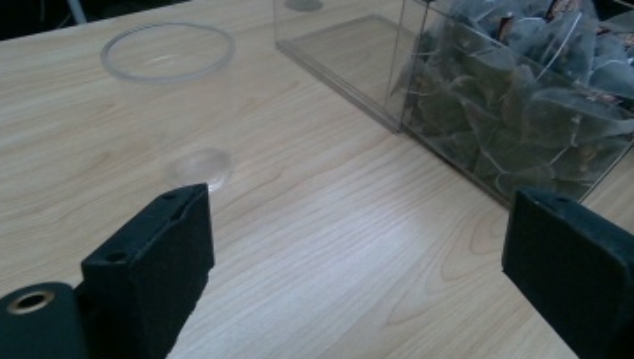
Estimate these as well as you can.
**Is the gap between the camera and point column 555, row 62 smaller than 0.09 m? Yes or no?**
no

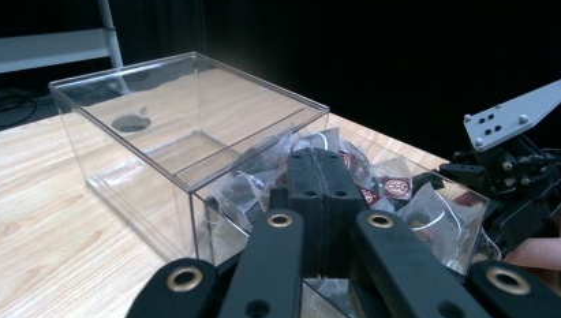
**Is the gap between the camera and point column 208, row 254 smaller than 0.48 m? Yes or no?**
yes

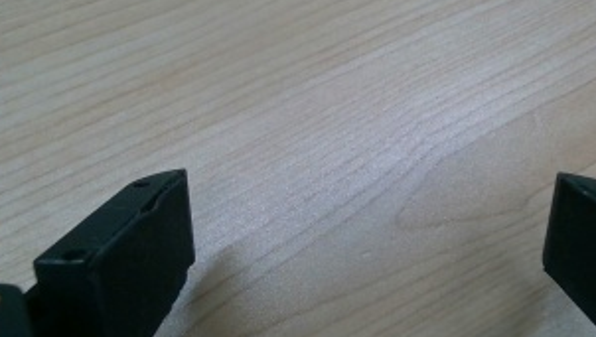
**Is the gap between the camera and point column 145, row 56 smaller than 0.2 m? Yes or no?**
yes

